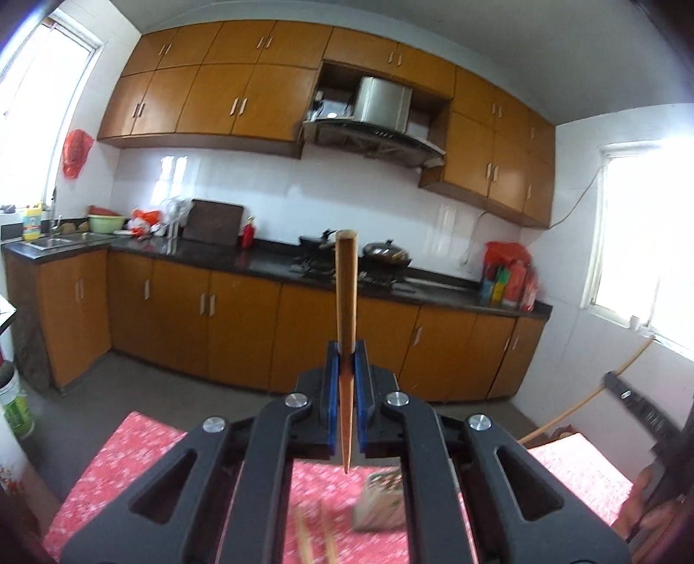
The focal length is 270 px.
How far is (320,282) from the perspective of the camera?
52.63 inches

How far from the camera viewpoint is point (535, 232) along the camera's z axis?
6.180ft

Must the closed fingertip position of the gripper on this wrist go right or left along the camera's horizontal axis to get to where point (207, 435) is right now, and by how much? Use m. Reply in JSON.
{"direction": "left", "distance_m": 0.039}

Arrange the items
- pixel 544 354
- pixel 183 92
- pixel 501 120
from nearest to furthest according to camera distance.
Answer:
pixel 183 92
pixel 501 120
pixel 544 354

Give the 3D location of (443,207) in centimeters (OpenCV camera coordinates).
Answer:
(75.9, -59.0, 192.4)

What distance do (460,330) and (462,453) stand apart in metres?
1.619

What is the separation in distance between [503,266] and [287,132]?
1.849m

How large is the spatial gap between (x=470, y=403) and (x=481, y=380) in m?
0.240

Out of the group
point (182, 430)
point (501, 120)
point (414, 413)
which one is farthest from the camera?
point (501, 120)

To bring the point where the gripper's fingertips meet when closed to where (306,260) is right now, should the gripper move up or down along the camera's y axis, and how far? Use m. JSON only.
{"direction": "up", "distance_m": 0.180}

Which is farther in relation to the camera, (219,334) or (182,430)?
(219,334)

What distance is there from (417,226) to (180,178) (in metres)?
1.851

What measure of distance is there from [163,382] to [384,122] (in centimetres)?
208.5

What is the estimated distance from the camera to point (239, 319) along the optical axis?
1.316m

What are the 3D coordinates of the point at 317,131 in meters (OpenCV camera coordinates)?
(-0.169, -0.907, 1.402)

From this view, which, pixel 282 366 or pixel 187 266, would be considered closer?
pixel 187 266

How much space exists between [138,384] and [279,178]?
1631 millimetres

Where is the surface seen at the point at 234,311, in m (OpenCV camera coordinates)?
(-0.585, 0.148, 1.301)

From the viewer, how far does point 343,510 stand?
0.314 metres

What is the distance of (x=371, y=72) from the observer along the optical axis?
1.311 m

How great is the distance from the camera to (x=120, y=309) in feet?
3.926

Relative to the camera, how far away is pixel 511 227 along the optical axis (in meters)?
2.047

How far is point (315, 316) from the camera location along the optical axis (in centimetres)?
137.1

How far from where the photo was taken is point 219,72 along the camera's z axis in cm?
115.2

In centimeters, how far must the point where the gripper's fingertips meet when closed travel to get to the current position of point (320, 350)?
133.8

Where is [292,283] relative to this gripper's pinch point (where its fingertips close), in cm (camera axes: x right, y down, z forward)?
(-27.0, -3.4, 118.6)

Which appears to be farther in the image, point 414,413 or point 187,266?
point 187,266
